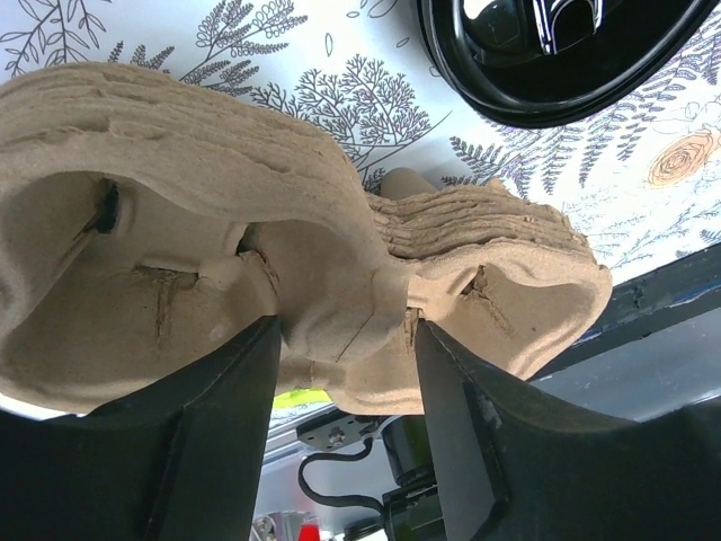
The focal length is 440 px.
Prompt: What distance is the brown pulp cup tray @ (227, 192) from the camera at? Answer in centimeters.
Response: 10.6 cm

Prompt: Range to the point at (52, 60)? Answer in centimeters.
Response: 12.8 cm

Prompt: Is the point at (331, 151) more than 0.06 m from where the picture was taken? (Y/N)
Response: Y

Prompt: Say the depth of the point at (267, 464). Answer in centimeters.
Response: 44.4 cm

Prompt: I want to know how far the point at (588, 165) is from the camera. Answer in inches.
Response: 8.6 in

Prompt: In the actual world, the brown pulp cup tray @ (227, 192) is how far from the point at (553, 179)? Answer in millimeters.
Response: 176 mm

